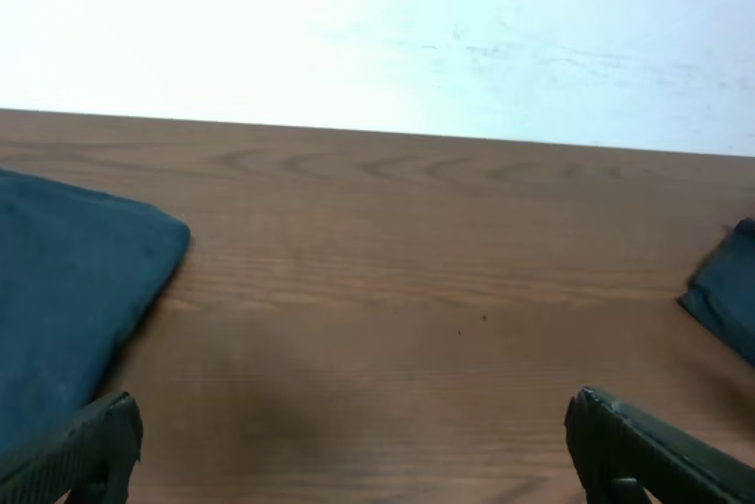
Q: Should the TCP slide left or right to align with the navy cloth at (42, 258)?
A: Left
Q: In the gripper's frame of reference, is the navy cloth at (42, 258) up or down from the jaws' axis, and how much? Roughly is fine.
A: Down 9 centimetres
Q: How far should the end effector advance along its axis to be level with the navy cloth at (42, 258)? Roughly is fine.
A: About 25 centimetres
